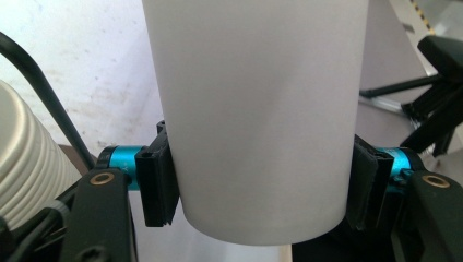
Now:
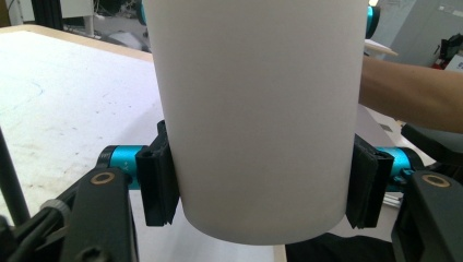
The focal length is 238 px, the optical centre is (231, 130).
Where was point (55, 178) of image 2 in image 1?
[84, 103]
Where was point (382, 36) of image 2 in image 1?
out of view
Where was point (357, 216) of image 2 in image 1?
on the gripper
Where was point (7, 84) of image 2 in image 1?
out of view
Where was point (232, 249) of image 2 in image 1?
hidden
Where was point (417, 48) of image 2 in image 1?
out of view
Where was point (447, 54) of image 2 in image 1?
out of view
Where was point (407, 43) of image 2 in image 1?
out of view
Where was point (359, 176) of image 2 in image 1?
on the gripper
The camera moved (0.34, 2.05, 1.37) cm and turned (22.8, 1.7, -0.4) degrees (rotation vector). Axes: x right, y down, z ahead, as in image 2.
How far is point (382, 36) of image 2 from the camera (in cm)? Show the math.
In image 1: out of view, so can't triangulate
Depth ~ 369.2 cm
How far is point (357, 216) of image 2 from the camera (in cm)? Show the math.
In image 1: it moves with the camera, so can't triangulate
Depth ~ 7.8 cm
